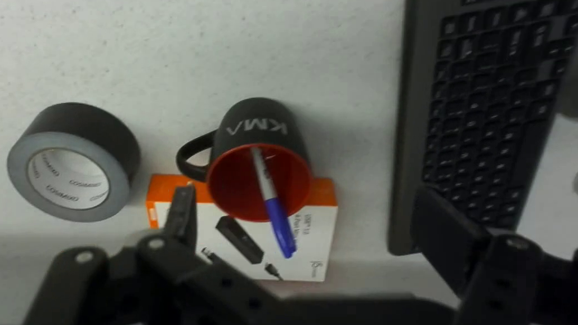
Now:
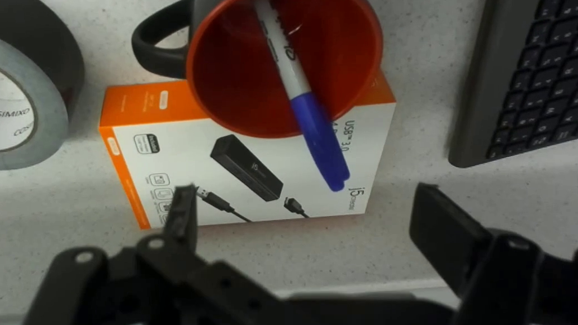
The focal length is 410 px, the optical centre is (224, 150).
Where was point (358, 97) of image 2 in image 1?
[305, 201]
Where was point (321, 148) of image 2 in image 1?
[279, 231]
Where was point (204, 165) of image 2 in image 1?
[211, 233]
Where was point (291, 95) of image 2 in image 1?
[265, 198]
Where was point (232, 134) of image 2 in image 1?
[230, 215]
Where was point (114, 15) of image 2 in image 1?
[165, 133]
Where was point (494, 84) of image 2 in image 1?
[407, 200]
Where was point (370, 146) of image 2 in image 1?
[322, 232]
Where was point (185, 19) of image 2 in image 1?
[208, 144]
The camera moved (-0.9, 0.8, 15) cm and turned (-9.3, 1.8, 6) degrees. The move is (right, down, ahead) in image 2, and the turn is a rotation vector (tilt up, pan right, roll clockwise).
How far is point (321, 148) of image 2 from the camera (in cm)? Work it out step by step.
Same point in image 1: (279, 231)
Lens distortion: small
Corrected for the turn = (279, 231) rotated by (9.3, -1.8, -6) degrees = (270, 158)
Disparity in x = 270 - 321 = -51 px
Pixels from centre = 270 - 224 = 46 px
Depth = (focal length * move right - pixels from centre * move ahead) / disparity = (410 * (-0.9) - 46 * 15) / (-51) = (-369 - 690) / (-51) = -1059 / (-51) = 20.8 cm
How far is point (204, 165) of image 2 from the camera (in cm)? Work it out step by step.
Same point in image 1: (211, 233)
Lens distortion: small
Corrected for the turn = (211, 233) rotated by (9.3, -1.8, -6) degrees = (204, 167)
Disparity in y = 167 - 165 = 2 px, too small to triangulate
Depth by eye: about 29.8 cm
